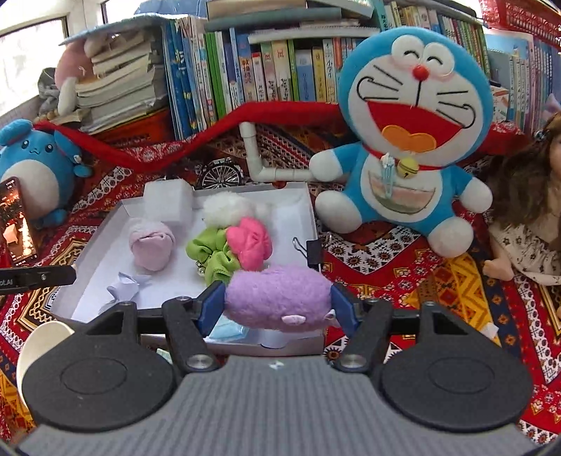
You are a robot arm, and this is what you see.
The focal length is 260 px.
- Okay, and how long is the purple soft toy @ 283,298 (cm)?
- Approximately 5.4 cm.
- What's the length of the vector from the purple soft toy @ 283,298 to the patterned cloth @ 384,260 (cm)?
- Approximately 18.4 cm.
